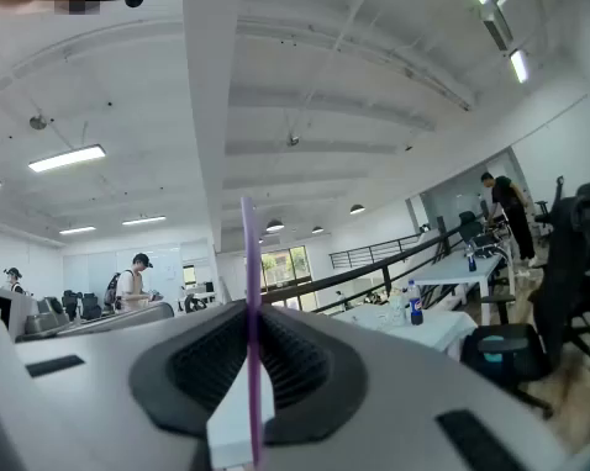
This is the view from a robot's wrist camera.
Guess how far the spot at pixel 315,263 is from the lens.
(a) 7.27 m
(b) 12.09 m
(a) 7.27 m
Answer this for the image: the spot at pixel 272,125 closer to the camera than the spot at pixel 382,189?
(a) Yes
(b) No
(a) Yes
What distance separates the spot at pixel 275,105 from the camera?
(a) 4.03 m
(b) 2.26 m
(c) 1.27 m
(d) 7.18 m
(b) 2.26 m
